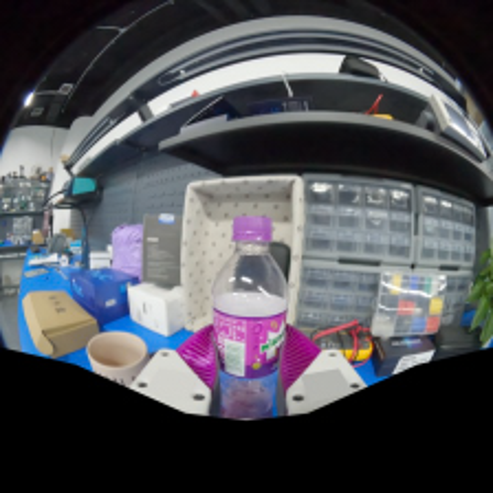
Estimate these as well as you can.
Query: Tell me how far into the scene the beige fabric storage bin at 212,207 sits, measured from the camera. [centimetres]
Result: 46.4 cm from the camera.
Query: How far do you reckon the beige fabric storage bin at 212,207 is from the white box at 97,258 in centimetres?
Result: Roughly 71.5 cm in a straight line.
